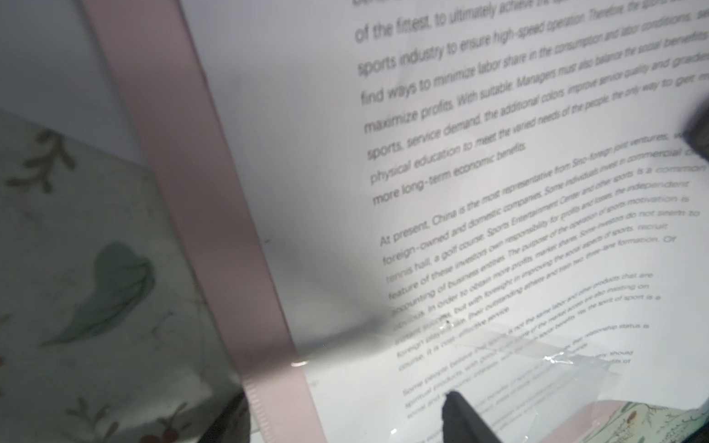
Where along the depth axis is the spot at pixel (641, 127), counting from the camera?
120 mm.

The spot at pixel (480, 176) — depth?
101 mm.

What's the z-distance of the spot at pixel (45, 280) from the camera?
64 mm.

